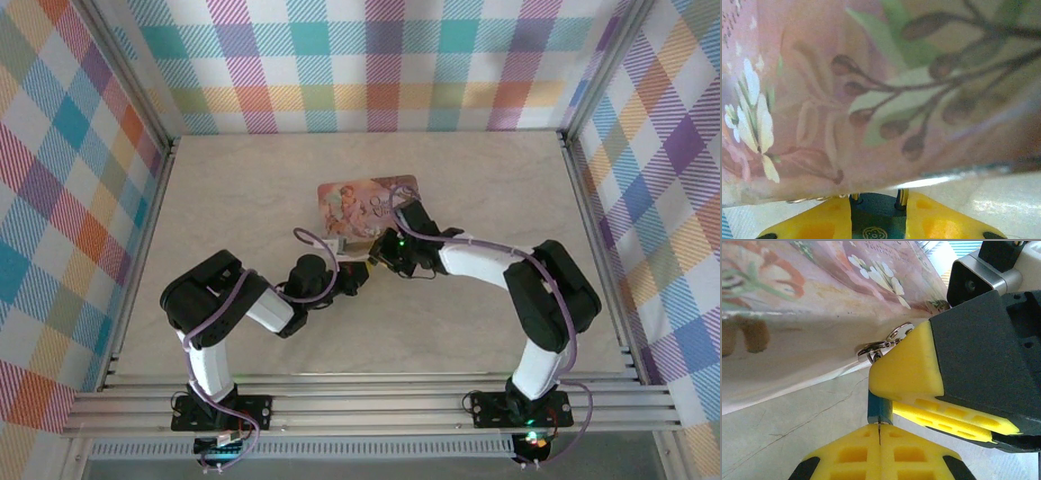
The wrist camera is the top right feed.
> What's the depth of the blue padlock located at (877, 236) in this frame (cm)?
7.8cm
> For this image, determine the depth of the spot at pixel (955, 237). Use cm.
6.5cm
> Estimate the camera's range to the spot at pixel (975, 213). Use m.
0.121m
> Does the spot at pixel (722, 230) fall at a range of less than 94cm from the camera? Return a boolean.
true
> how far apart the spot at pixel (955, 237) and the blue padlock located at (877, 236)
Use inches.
1.1in
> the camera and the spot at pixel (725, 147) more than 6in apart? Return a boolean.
false
